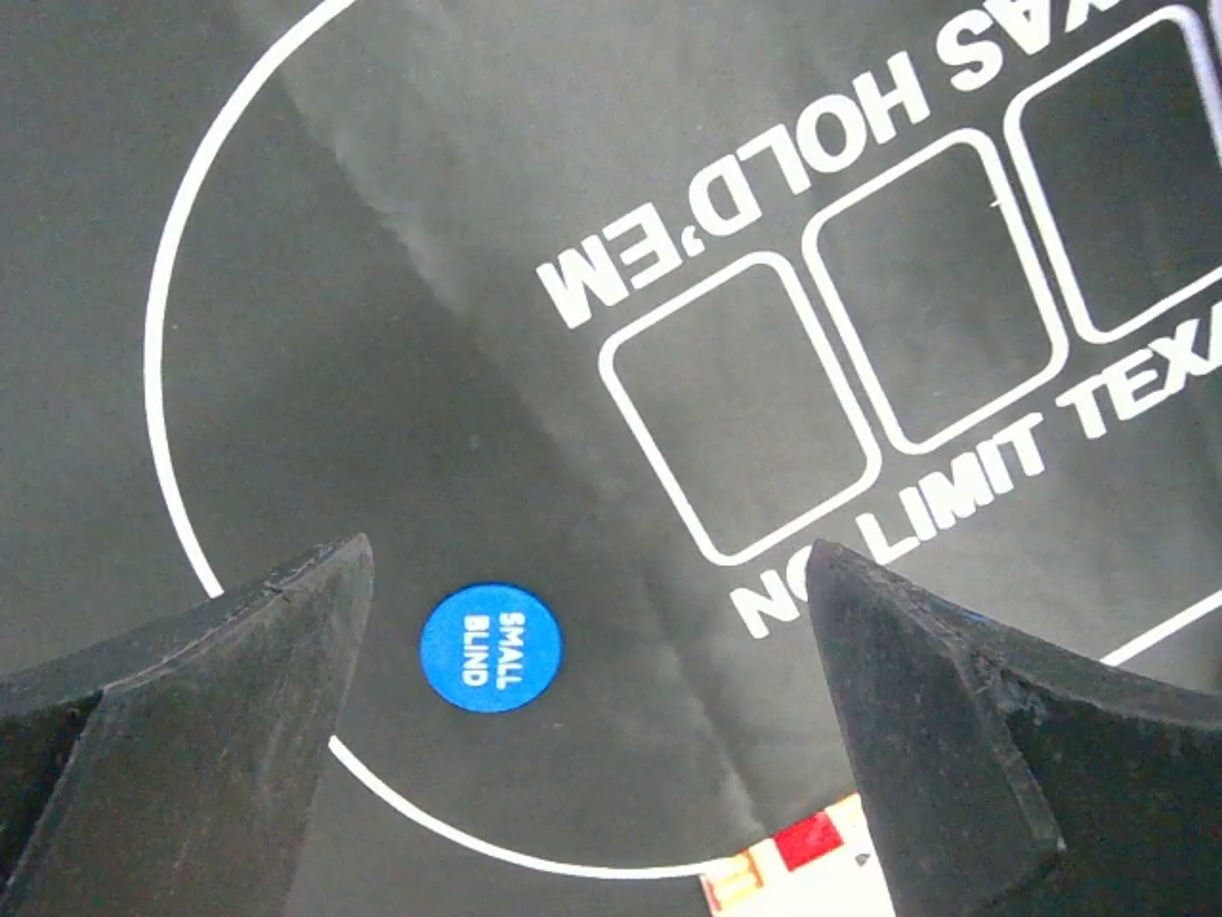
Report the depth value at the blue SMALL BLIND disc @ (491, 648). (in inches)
10.5 inches
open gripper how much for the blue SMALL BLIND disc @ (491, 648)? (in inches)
2.0 inches
